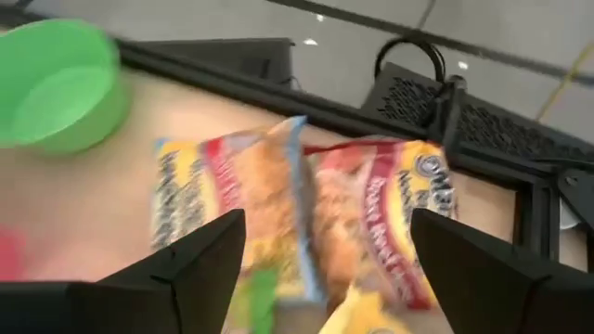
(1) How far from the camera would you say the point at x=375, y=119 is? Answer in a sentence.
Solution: Measured from the camera, the point at x=375, y=119 is 254 mm away.
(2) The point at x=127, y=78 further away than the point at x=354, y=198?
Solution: Yes
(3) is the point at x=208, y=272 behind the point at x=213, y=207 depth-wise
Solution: No
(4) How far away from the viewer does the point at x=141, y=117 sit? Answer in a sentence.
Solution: The point at x=141, y=117 lies at roughly 273 mm from the camera.
